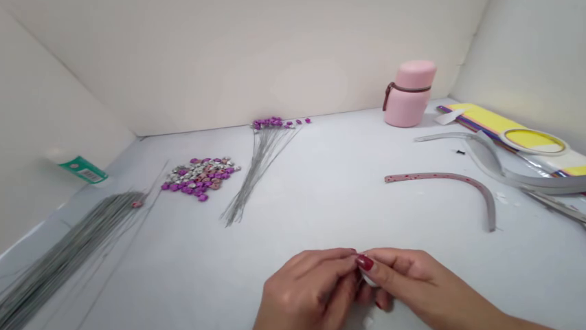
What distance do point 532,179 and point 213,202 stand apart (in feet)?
1.590

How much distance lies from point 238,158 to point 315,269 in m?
0.299

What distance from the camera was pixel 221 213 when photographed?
32.8 centimetres

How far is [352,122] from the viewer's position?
487 mm

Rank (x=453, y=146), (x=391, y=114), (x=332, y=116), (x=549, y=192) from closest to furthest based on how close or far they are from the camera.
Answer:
(x=549, y=192) → (x=453, y=146) → (x=391, y=114) → (x=332, y=116)

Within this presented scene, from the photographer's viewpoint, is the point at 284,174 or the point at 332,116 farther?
the point at 332,116

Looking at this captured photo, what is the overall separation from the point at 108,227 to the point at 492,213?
20.49 inches

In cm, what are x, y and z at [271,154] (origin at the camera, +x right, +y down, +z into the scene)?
(-4.1, -2.8, 42.3)

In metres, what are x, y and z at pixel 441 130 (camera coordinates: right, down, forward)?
(0.311, -0.094, 0.418)

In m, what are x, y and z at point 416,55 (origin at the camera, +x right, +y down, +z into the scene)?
(0.316, -0.375, 0.491)

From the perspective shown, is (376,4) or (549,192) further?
(376,4)

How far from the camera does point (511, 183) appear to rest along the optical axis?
0.302m

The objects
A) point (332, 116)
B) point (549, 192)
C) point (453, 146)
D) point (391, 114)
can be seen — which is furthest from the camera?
point (332, 116)

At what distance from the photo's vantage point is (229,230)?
0.305 meters

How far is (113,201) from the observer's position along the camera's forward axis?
0.368 m

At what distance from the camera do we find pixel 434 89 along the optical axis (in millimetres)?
544

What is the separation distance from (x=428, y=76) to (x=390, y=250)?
1.246 ft

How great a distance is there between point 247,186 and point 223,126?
26.0 centimetres

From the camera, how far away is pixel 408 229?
26.9cm

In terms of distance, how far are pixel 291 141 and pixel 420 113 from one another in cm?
28.7

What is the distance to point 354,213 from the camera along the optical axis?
0.298m

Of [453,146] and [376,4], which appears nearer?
[453,146]

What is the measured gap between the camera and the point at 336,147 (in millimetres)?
418
